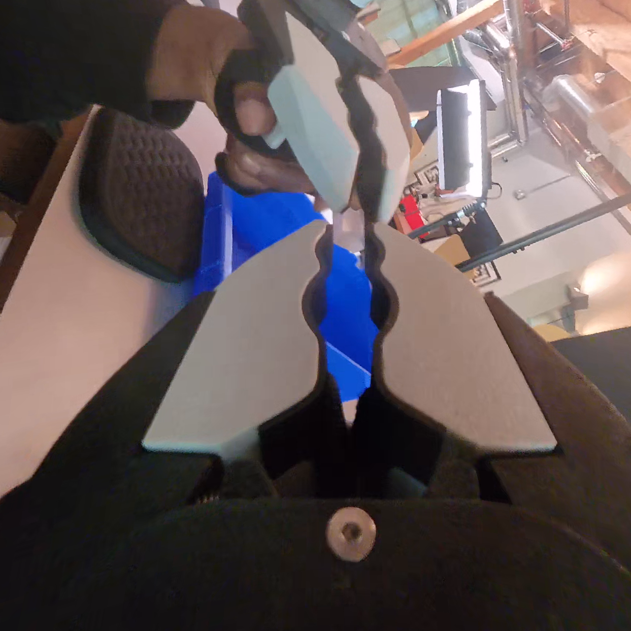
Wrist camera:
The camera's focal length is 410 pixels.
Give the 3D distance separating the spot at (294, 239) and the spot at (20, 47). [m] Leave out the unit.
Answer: 0.262
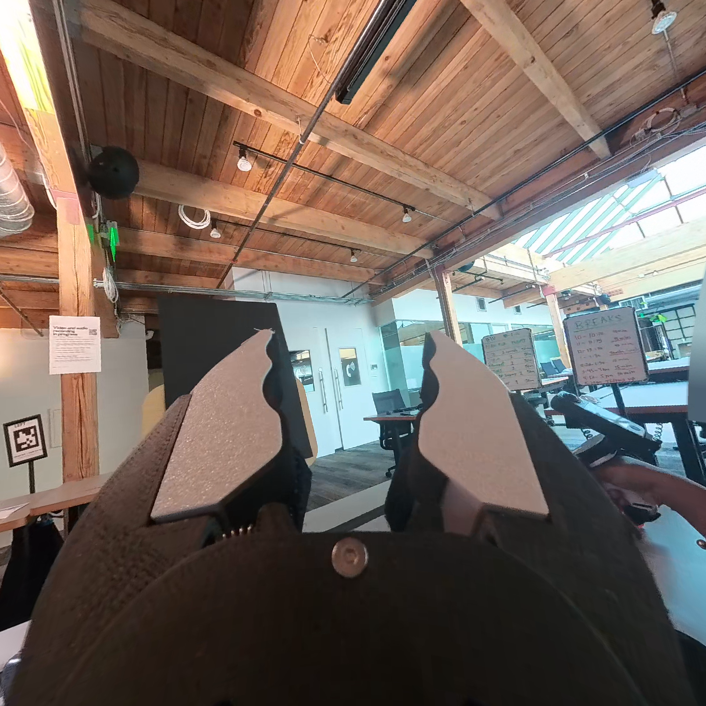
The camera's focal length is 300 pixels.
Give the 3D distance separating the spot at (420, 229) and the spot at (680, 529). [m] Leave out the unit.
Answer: 4.948
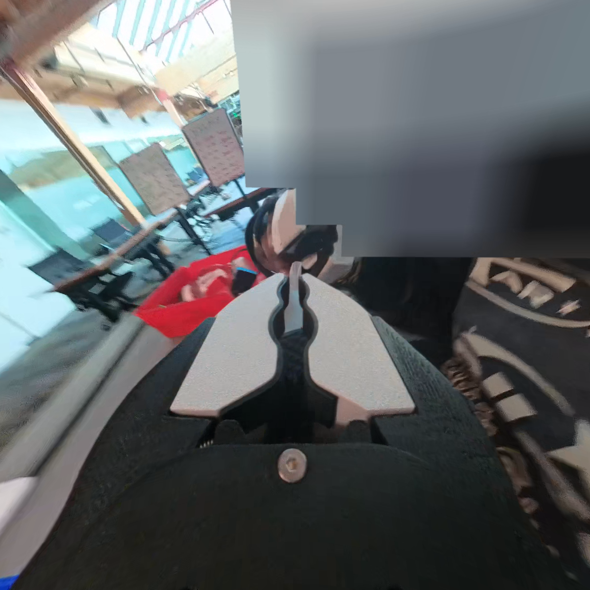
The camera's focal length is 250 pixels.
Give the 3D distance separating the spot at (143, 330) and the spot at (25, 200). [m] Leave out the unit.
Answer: 5.582
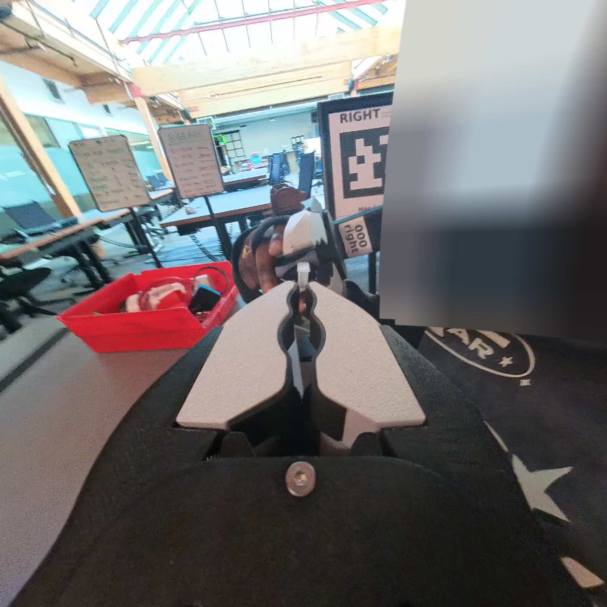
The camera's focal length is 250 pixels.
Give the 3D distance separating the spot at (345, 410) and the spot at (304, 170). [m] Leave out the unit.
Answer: 2.335
